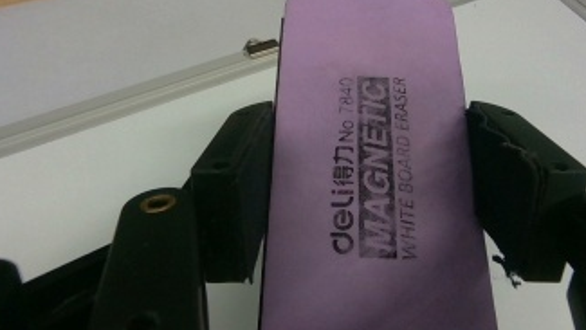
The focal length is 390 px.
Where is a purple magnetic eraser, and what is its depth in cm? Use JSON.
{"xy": [377, 260], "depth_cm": 7.9}
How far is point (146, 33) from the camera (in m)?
0.25
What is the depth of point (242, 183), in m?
0.07
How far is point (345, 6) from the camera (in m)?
0.10
